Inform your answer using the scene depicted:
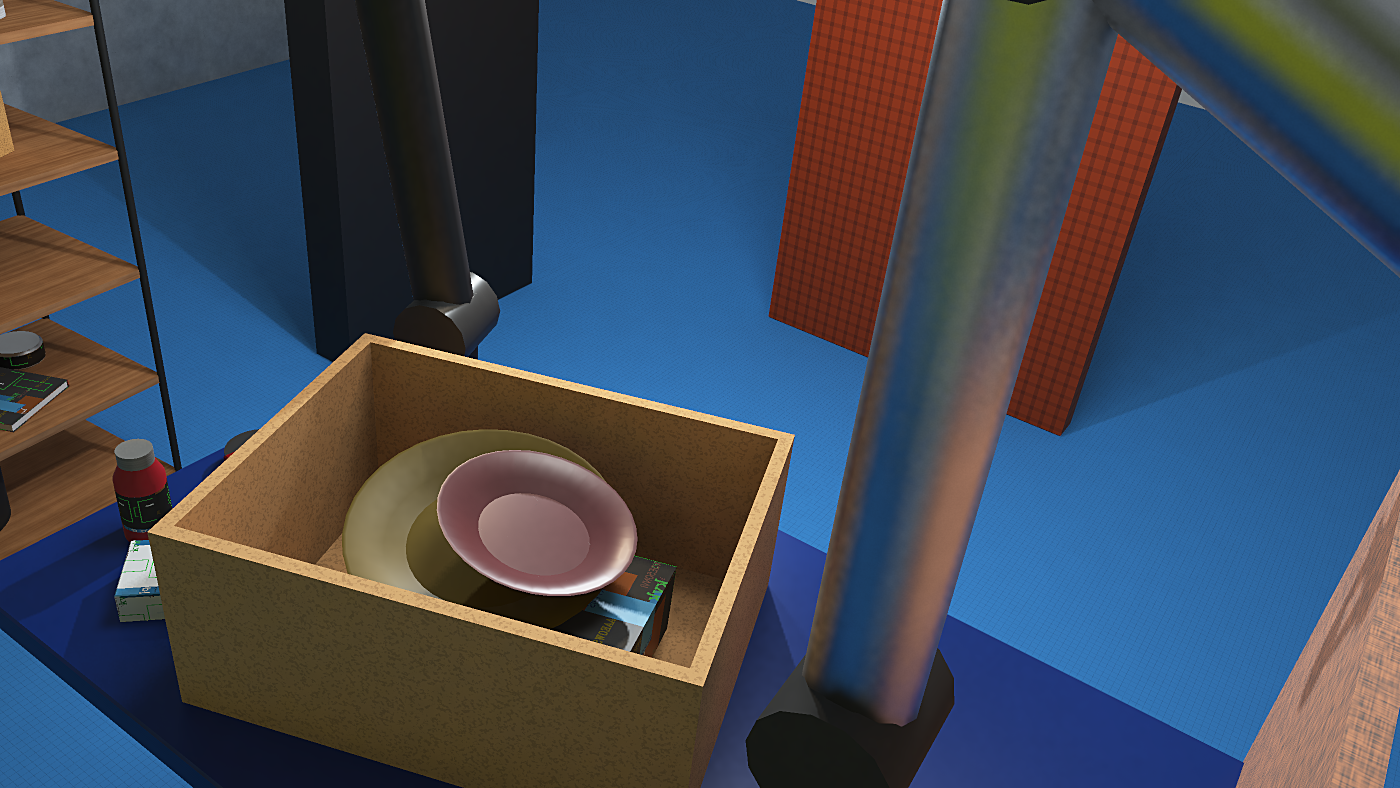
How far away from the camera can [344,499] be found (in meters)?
1.05

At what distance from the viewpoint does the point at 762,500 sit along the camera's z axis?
0.90 metres

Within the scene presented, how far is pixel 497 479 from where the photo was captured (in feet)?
3.04

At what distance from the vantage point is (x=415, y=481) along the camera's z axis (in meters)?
0.95

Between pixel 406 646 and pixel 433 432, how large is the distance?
316mm

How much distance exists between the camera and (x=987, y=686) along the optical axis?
987 millimetres

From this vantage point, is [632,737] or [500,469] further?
[500,469]

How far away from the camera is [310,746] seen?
2.838 ft

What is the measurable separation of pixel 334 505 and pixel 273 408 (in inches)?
56.26

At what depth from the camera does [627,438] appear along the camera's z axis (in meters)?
1.01

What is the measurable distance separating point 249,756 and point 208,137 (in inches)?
120.51

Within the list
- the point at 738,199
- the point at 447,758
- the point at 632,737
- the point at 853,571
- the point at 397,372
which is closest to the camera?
the point at 853,571

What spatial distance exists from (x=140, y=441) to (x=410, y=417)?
22.9 centimetres

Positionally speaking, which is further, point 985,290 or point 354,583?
point 354,583

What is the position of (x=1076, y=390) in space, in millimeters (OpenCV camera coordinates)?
(819, -8, 2506)

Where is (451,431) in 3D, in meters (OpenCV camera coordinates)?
(-0.229, 0.034, 1.059)

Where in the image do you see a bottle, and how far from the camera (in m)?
[140, 488], 0.996 m

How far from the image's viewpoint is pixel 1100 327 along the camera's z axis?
96.60 inches
